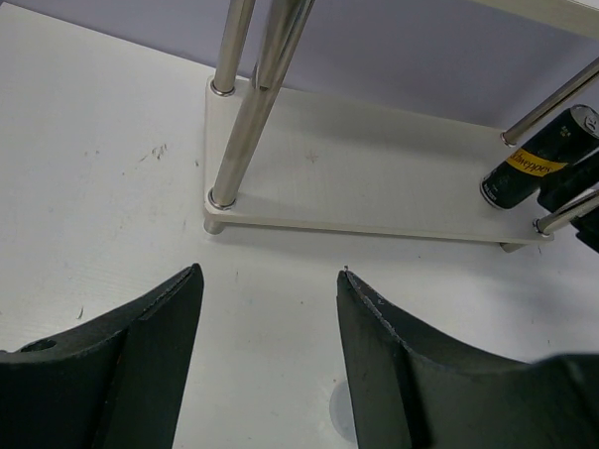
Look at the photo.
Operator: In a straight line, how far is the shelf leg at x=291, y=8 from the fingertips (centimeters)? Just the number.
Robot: 16.3
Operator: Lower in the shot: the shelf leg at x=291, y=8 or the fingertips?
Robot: the fingertips
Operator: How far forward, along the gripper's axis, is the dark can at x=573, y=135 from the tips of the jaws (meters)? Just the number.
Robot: 0.275
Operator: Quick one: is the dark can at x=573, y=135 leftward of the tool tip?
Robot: no
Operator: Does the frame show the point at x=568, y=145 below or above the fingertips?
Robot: above
